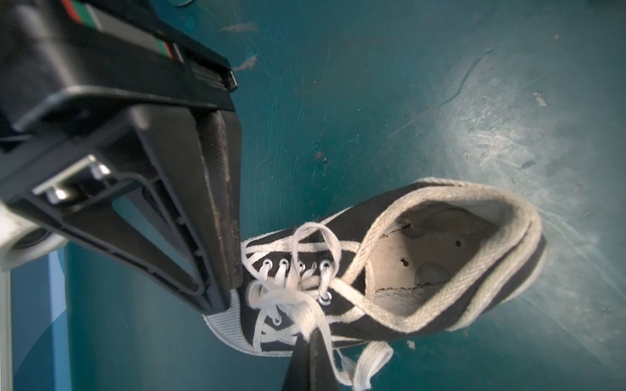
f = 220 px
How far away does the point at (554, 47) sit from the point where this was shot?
That's 154 mm.

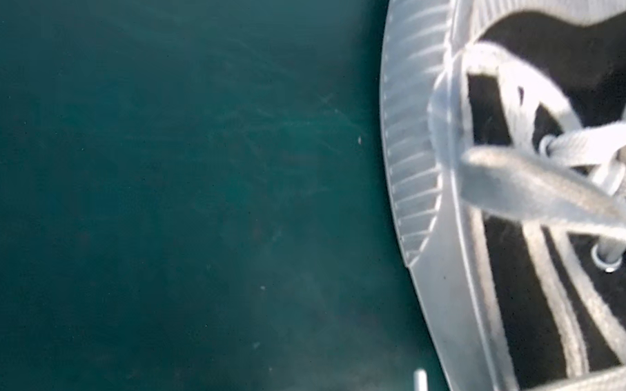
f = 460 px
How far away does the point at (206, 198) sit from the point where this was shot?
That's 126 mm.

